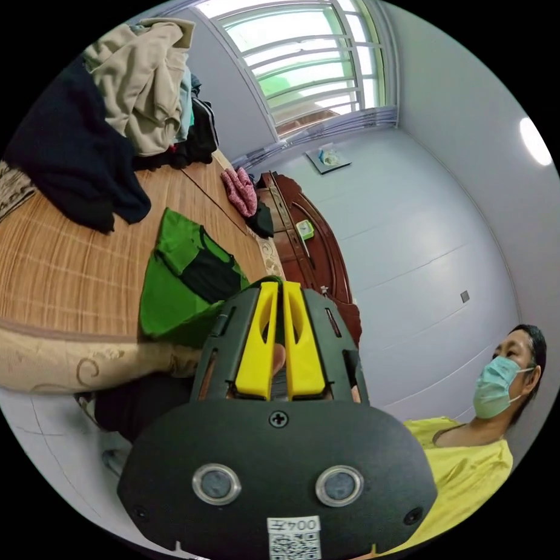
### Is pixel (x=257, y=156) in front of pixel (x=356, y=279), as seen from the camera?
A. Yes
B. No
B.

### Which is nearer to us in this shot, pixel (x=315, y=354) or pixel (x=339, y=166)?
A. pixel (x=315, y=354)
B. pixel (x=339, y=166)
A.

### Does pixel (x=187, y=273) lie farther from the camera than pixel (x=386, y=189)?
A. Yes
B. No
B.

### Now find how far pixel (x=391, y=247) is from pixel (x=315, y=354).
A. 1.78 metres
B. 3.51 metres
A.

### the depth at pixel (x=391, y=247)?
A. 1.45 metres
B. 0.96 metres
A.

